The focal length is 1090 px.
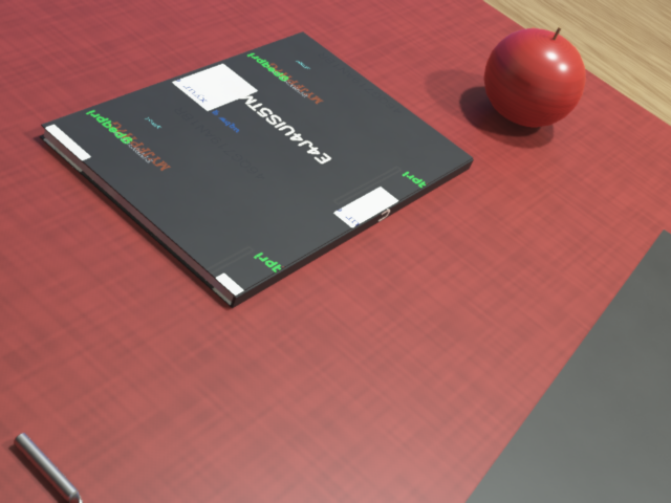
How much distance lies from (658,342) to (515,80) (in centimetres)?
21.4

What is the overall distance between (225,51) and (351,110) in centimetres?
10.1

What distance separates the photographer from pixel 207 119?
67.8 cm

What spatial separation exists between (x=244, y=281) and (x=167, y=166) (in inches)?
3.81

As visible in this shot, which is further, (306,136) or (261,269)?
(306,136)

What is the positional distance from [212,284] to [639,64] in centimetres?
218.7

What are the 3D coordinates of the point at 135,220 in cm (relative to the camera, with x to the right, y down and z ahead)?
(-11.1, -1.7, 60.5)

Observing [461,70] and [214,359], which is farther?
[461,70]

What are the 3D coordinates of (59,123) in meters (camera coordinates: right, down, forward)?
(-0.161, -0.075, 0.633)

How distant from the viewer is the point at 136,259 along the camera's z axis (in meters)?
0.58

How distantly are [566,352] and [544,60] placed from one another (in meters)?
0.23

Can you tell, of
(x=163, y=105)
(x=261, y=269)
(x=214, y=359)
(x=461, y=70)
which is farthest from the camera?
(x=461, y=70)

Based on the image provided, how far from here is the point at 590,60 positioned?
2515mm

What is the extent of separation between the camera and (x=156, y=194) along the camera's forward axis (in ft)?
2.01

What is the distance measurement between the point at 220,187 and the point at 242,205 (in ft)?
0.06

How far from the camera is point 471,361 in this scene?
606 mm

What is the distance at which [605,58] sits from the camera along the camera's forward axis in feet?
8.35

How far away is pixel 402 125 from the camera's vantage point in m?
0.74

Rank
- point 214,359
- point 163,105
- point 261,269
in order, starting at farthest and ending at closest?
point 163,105
point 261,269
point 214,359

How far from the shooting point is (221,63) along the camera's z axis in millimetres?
729

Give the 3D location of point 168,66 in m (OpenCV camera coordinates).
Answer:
(-0.112, -0.124, 0.725)

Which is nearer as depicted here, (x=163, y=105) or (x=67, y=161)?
(x=67, y=161)

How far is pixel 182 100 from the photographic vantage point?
0.69m
